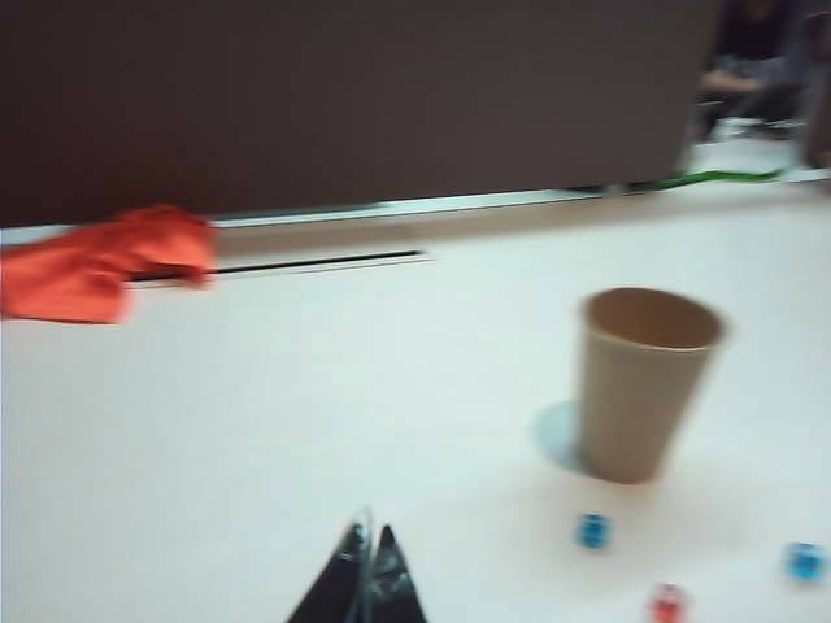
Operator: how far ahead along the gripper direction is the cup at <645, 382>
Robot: Ignoring sideways offset, the cup at <645, 382> is ahead of the fingertips along the gripper's axis by 6.9 in.
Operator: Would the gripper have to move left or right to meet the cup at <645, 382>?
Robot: To grasp the cup at <645, 382>, the jaws have to slide right.
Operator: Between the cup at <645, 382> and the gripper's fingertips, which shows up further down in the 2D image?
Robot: The gripper's fingertips are further down in the 2D image.
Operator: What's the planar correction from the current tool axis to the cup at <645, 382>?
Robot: To center the cup at <645, 382> on the tool axis, the gripper moves 4.6 in right and 3.6 in down.
